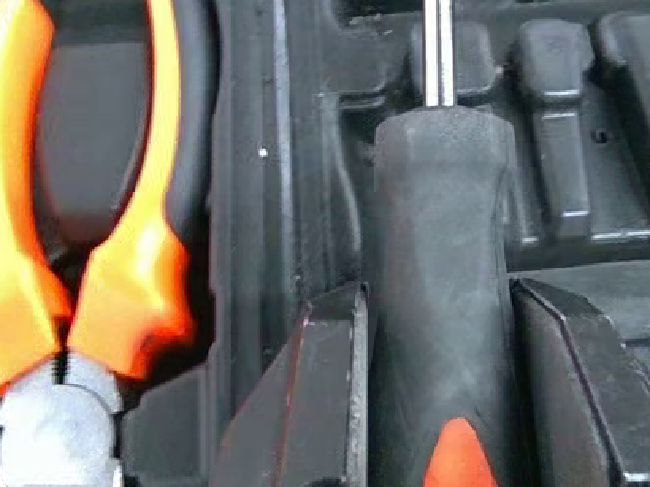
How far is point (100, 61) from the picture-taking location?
0.470 feet

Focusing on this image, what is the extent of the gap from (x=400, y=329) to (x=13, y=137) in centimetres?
9.3

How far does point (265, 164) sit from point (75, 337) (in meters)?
0.04

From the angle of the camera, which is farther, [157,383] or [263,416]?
[157,383]

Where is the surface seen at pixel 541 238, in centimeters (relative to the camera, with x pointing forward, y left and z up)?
(12.2, -4.3, 0.1)

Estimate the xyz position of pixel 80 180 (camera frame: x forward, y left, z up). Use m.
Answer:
(0.132, 0.049, 0.013)

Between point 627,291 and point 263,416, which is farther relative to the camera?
point 627,291

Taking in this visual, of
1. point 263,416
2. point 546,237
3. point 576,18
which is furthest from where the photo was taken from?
point 576,18

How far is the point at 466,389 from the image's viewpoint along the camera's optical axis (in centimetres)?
7.6

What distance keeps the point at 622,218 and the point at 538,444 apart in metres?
0.07

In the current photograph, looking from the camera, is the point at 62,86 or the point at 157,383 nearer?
the point at 157,383

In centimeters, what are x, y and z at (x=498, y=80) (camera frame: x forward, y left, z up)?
(13.3, -3.7, 3.5)

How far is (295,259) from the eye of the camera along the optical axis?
4.47 inches

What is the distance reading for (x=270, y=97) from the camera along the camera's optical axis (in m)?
0.13

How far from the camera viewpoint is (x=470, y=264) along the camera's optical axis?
0.276 ft

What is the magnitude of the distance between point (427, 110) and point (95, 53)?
86 mm

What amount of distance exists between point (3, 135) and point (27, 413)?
0.184 ft

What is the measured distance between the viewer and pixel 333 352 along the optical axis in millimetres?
72

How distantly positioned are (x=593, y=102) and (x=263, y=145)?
7.1 cm

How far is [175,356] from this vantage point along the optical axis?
11.4cm

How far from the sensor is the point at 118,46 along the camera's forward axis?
0.474 ft

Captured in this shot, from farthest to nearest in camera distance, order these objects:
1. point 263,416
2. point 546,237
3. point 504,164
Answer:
point 546,237
point 504,164
point 263,416

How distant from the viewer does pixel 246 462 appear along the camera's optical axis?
0.201ft
